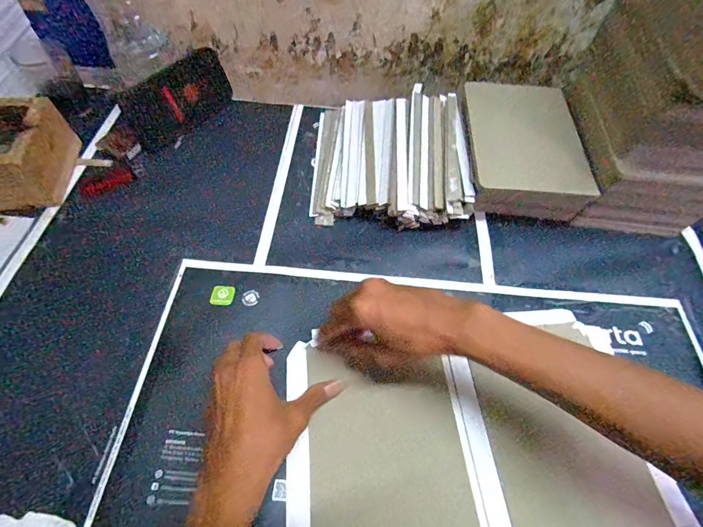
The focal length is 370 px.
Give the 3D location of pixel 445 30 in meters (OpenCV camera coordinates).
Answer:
(0.149, -0.372, 0.594)

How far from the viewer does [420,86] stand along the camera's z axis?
62.1cm

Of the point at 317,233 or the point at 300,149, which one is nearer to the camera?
the point at 317,233

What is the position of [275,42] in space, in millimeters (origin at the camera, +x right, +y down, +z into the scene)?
(-127, -367, 617)

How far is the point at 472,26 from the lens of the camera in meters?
0.590

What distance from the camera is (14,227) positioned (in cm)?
47.9

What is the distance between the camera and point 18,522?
1.024 feet

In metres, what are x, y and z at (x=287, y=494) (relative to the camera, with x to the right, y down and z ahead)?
(-0.057, 0.204, 0.328)

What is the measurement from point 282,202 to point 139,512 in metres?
0.364

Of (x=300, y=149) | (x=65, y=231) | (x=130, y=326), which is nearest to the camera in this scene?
(x=130, y=326)

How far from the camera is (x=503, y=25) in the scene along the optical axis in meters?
0.589

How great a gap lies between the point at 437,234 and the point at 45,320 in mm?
460

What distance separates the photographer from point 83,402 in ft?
1.181

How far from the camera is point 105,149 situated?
0.535 metres

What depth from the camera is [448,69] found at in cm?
64.3

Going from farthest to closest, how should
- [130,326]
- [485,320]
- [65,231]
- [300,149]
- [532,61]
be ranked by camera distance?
[532,61] → [300,149] → [65,231] → [130,326] → [485,320]

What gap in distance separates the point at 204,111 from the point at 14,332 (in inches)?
15.27

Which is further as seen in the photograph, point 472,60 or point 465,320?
point 472,60

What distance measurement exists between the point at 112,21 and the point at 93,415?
527 mm

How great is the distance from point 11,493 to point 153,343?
160 mm

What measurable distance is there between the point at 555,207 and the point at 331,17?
442 millimetres

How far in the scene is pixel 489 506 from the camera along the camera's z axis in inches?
13.10

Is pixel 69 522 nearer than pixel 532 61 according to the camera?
Yes
